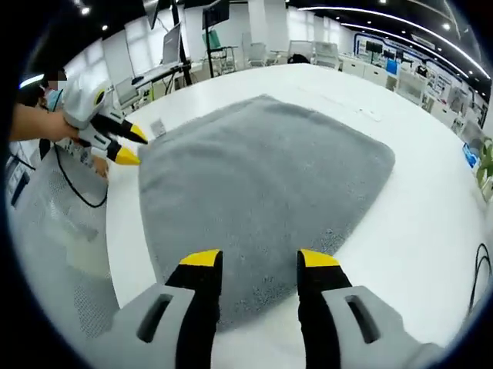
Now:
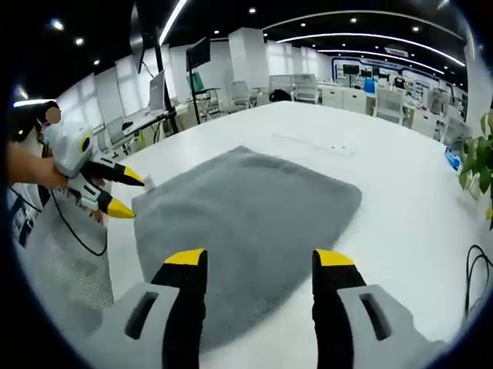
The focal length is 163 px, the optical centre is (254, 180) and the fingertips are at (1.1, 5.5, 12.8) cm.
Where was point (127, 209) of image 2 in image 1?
[134, 156]
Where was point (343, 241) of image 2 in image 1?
[377, 204]
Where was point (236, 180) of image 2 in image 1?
[261, 124]
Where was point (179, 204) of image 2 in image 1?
[193, 147]
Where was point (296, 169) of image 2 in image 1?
[327, 121]
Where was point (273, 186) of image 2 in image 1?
[302, 133]
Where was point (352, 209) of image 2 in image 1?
[387, 169]
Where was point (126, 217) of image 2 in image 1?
[132, 164]
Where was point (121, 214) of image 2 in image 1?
[128, 161]
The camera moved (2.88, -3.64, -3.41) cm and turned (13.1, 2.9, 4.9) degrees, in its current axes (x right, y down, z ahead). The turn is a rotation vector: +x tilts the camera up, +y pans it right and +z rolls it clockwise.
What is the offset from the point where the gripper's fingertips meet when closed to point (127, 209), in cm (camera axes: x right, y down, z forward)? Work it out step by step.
In image 1: (134, 156)
Lens distortion: too large to triangulate
Depth by eye ≈ 20.4 cm
Right of the camera ≈ -20.8 cm
Down from the camera ≈ 4.7 cm
Offset = (right, down, depth) − fingertips = (-20.8, 4.7, 20.4) − (1.1, 5.5, 12.8) = (-21.9, -0.8, 7.6) cm
Between the fingers? no
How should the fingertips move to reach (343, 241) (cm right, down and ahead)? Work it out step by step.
In image 1: (377, 204)
Lens distortion: too large to triangulate
Depth by eye ≈ 19.4 cm
Right of the camera ≈ 12.5 cm
Down from the camera ≈ 8.6 cm
Offset = (right, down, depth) − fingertips = (12.5, 8.6, 19.4) − (1.1, 5.5, 12.8) = (11.4, 3.1, 6.6) cm
Between the fingers? no
